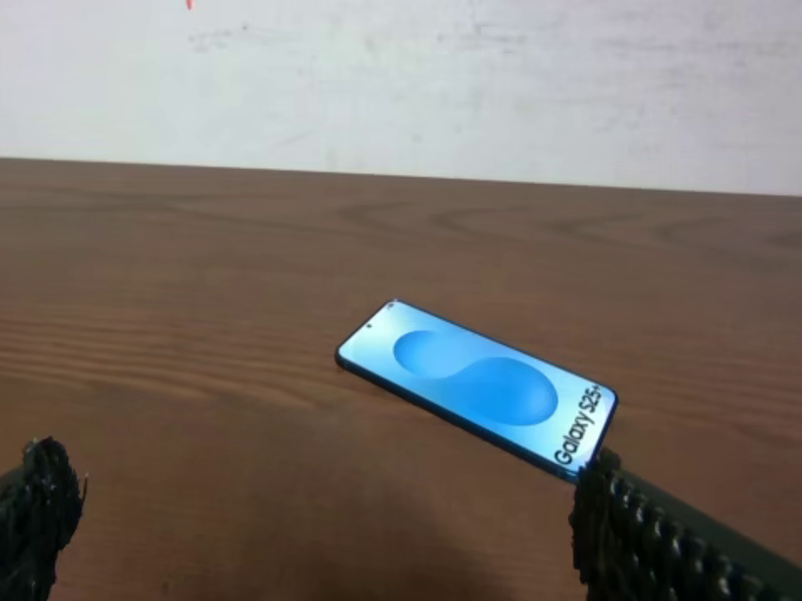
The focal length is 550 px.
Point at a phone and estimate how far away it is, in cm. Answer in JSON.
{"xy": [538, 409], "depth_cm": 30.9}
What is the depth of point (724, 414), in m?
0.316
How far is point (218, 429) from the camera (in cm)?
30.1
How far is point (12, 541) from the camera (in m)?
0.082
